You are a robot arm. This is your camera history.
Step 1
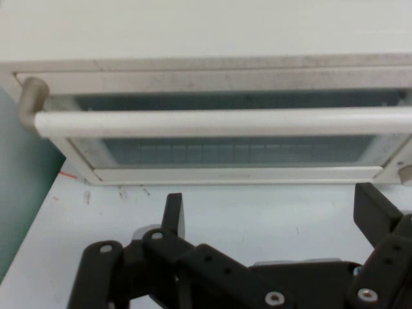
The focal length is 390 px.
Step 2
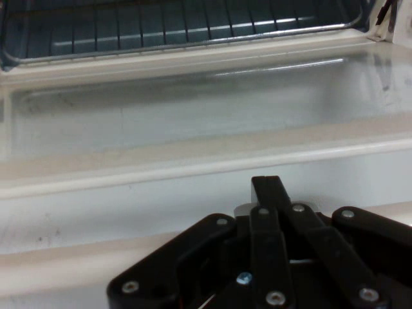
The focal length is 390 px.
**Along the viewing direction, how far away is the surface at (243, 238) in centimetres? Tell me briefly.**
13.7 cm or so.

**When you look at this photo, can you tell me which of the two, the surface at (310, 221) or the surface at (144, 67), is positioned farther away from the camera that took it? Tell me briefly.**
The surface at (144, 67), it's more distant.

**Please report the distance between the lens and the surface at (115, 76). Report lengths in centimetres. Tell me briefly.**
It's 41.5 cm away.

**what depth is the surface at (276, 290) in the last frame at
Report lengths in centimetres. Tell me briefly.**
About 9.8 cm from the camera.

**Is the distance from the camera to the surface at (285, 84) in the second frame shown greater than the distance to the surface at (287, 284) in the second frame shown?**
Yes

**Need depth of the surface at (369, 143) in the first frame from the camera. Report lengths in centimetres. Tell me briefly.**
Roughly 49.7 cm from the viewpoint.

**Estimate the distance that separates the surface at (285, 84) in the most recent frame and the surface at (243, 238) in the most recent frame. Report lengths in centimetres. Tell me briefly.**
That's roughly 29.0 cm.

